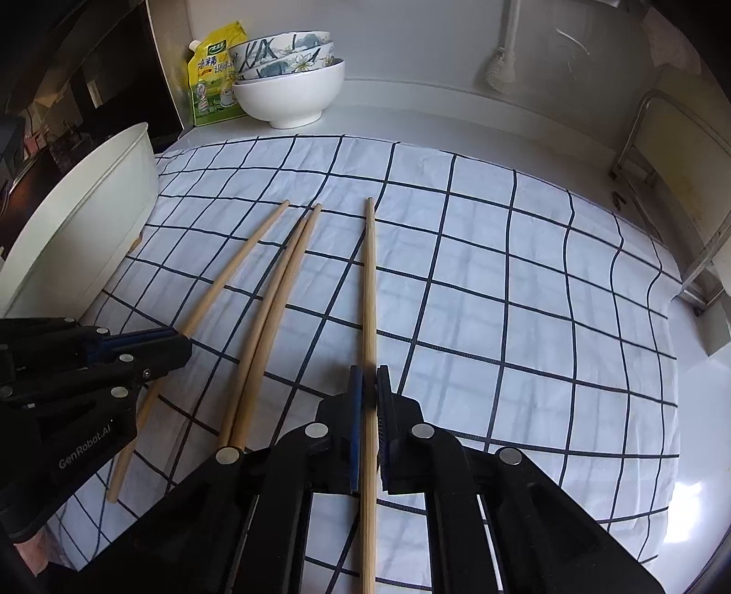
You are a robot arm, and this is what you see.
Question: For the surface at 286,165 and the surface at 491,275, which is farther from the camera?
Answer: The more distant is the surface at 286,165.

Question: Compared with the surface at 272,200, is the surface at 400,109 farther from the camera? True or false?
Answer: True.

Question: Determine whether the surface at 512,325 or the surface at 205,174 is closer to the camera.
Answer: It looks like the surface at 512,325 is nearer.

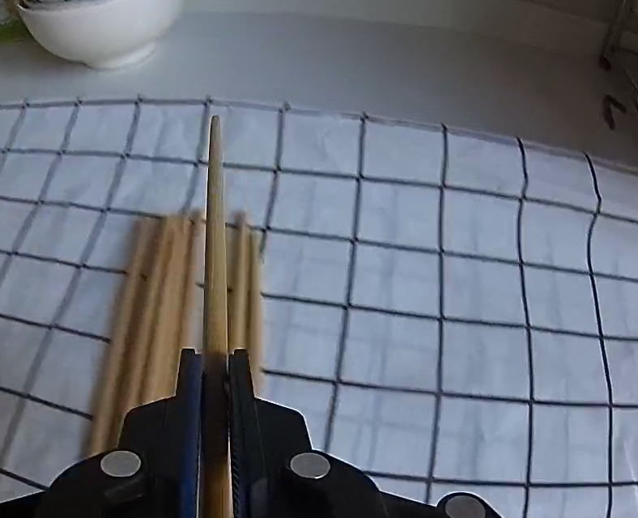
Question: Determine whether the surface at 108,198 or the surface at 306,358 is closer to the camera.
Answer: It looks like the surface at 306,358 is nearer.

